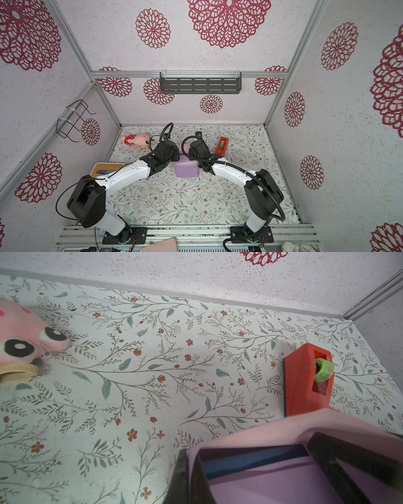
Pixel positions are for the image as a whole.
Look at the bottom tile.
Q1. Which one's further back, the surface at (146, 330) or the surface at (239, 429)?
A1. the surface at (146, 330)

Q2. Calculate the distance from the surface at (64, 485) to the surface at (303, 370). In millimeters, please. No need to be exact. Spell it out.
A2. four hundred forty millimetres

Q3. What is the distance between the camera and the surface at (42, 417) in millimeters? No need to be exact. Spell it out.
A3. two hundred seventeen millimetres

Q4. Distance from camera to the surface at (324, 282): does it exceed 700 millimetres? (yes/no)
A4. no

Q5. What's the distance to the surface at (178, 441) from the camera position in millimeters? No need to be exact. Spell it out.
A5. two hundred thirty-nine millimetres

Q6. The surface at (303, 370) and the surface at (64, 485): which one is nearer to the camera?
A6. the surface at (64, 485)

